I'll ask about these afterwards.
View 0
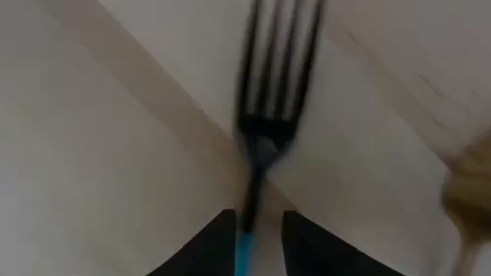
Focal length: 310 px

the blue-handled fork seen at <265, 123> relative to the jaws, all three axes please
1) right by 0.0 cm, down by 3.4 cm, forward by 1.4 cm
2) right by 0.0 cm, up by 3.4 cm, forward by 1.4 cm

2

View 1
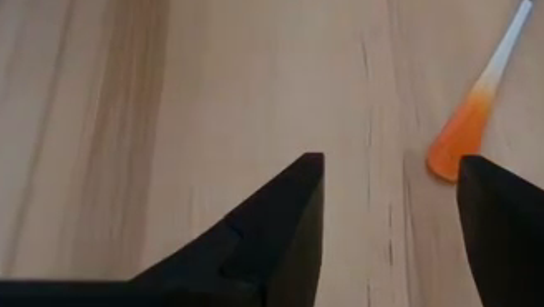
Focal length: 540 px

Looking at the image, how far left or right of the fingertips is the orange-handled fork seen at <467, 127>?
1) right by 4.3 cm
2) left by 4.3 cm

1

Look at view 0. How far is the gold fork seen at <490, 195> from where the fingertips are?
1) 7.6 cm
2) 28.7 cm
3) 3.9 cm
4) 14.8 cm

1

